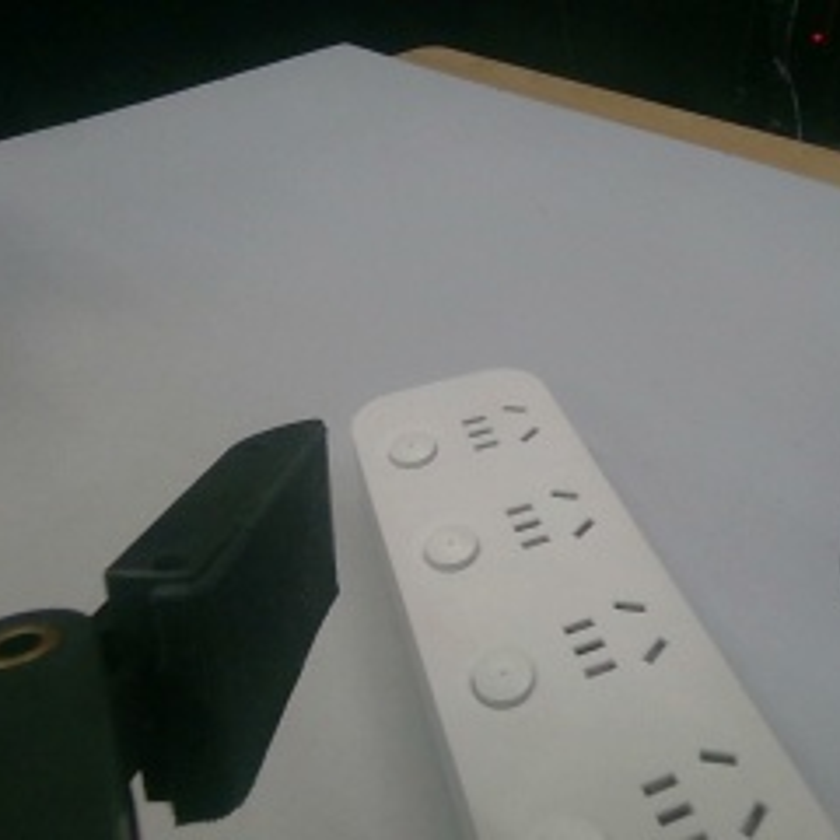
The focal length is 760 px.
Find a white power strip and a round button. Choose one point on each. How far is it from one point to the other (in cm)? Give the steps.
White power strip: pixel (610, 743), depth ≈ 16.3 cm
Round button: pixel (502, 677), depth ≈ 17.6 cm
Difference in the image plane ≈ 2.6 cm
Depth difference = 17.6 - 16.3 = 1.3 cm
Distance = √(difference in the image plane² + depth difference²) = √(2.6² + 1.3²) = 2.9 cm
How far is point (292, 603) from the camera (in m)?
0.085
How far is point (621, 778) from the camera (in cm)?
15.7
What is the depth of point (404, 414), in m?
0.249
